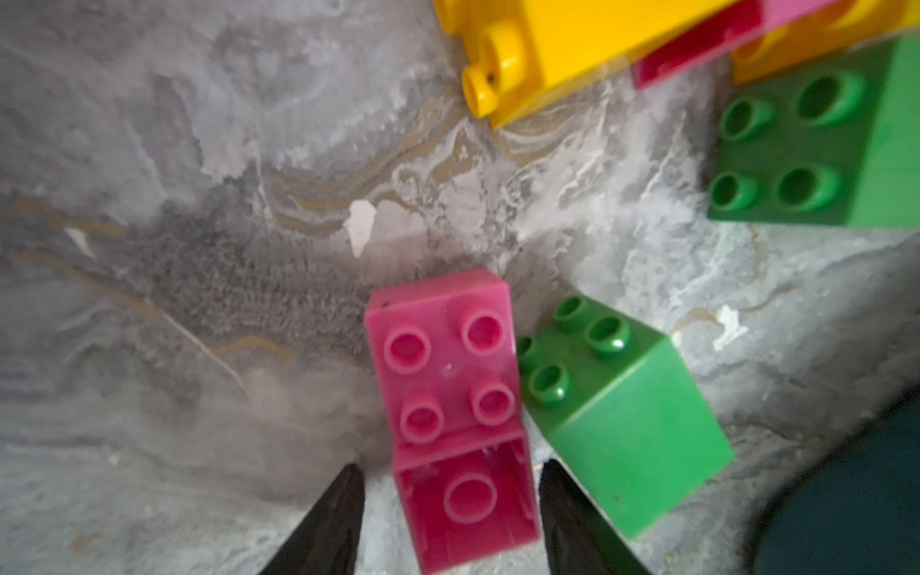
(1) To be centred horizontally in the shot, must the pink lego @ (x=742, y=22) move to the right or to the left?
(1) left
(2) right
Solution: (1) left
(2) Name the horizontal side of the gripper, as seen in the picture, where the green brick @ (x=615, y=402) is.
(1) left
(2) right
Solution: (2) right
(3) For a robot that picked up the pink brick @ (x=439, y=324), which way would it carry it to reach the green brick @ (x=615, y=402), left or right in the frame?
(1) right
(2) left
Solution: (1) right
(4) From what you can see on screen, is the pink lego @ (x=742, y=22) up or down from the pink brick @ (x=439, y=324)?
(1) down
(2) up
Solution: (2) up
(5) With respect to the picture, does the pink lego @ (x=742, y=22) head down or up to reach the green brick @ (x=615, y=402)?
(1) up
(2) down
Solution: (2) down
